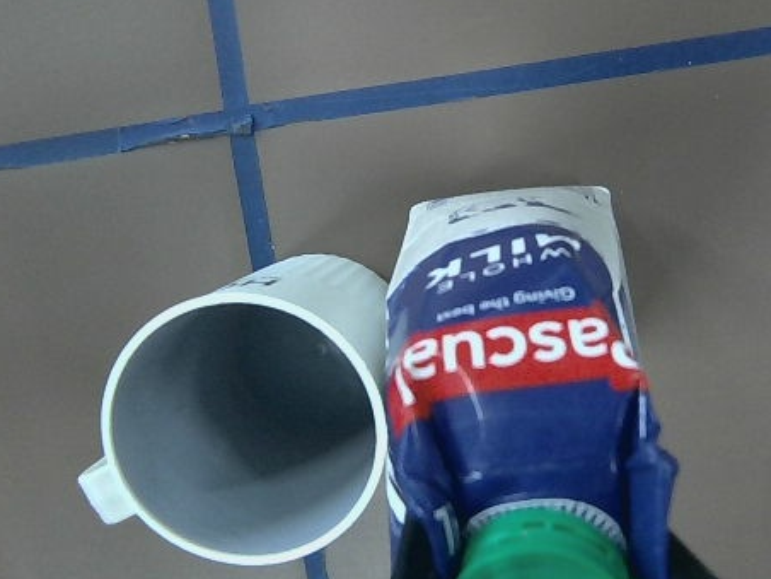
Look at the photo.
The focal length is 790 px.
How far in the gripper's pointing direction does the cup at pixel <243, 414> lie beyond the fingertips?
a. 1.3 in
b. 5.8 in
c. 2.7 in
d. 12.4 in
b.
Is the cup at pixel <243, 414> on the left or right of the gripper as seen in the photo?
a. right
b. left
b.
